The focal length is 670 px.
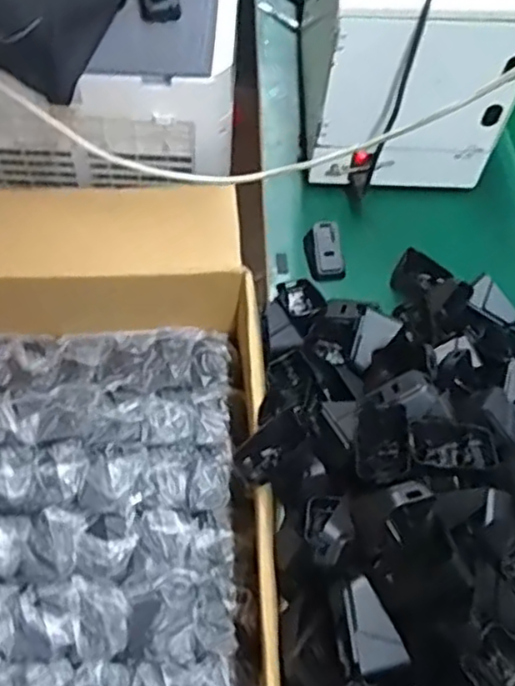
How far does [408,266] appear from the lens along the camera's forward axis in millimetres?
833

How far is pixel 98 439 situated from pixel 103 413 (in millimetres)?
33

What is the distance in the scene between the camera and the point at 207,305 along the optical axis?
883 mm

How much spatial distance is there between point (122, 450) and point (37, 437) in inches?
3.92

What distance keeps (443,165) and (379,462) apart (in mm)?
445

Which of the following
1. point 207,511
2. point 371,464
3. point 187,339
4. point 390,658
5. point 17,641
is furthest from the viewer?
point 187,339

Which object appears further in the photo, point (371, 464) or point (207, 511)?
point (207, 511)

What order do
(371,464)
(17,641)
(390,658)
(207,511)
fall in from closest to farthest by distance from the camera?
(390,658) < (371,464) < (17,641) < (207,511)

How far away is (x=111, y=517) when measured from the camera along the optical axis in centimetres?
74.1

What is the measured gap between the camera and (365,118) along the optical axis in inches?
31.42

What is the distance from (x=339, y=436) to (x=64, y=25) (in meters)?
0.588

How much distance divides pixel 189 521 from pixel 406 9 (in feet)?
1.952

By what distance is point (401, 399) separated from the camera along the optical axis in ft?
2.048

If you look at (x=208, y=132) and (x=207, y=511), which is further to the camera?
(x=208, y=132)

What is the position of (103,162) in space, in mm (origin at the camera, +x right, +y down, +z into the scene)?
(-230, -268, 955)

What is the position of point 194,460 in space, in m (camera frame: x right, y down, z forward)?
(-0.074, 0.133, 0.780)

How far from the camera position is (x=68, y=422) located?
2.574ft

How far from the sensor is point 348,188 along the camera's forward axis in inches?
35.39

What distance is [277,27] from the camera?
108.2cm

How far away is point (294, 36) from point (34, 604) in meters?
0.936

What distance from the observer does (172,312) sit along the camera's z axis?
2.911ft

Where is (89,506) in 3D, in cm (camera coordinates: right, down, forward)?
(-18.6, 17.8, 74.3)

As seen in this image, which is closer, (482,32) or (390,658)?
(390,658)
